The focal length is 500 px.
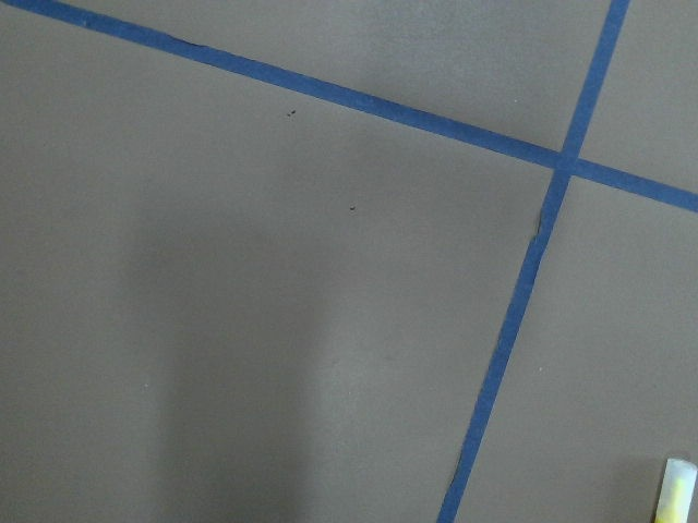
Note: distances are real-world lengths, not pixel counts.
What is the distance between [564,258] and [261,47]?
0.214 metres

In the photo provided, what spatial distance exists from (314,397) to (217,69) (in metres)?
0.200

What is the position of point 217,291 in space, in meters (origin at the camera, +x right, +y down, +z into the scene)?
(-0.079, 0.019, 0.299)

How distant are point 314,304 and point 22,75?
21.6 cm

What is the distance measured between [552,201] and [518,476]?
16.6 centimetres

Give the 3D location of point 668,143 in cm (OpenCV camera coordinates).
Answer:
(18.2, -6.7, 28.8)

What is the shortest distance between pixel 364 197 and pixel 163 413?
0.178 m

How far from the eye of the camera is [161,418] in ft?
1.001

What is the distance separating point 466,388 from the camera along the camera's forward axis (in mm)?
300

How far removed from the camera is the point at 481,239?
0.294 m

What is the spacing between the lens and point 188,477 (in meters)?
0.308

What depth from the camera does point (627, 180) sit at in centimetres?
29.0

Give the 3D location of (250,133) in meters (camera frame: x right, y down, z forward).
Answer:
(-0.058, -0.073, 0.292)

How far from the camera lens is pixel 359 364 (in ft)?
0.987

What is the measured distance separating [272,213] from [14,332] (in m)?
0.172

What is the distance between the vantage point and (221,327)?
0.986 ft

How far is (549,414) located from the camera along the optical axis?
30.0 cm

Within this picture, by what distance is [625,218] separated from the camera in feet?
0.957
